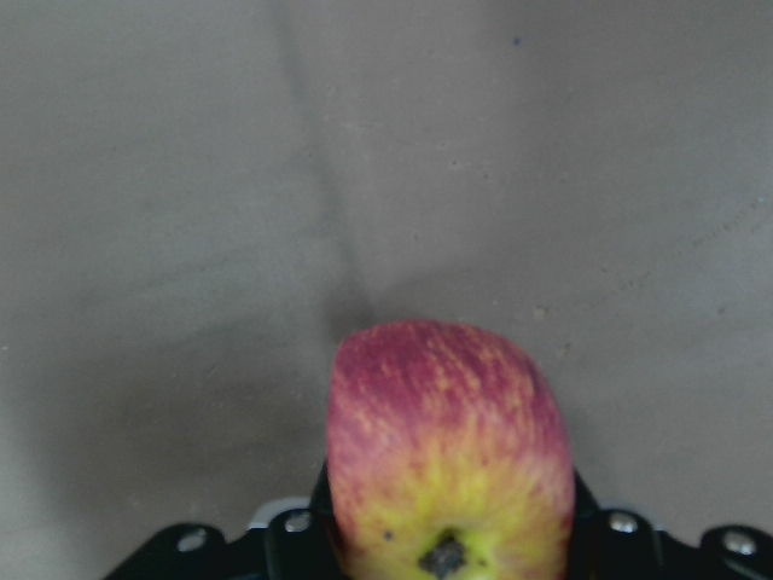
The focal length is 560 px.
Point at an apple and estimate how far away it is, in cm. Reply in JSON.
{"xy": [452, 474], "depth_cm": 10.4}
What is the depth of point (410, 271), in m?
0.155
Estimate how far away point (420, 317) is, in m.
0.157
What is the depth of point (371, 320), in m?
0.157
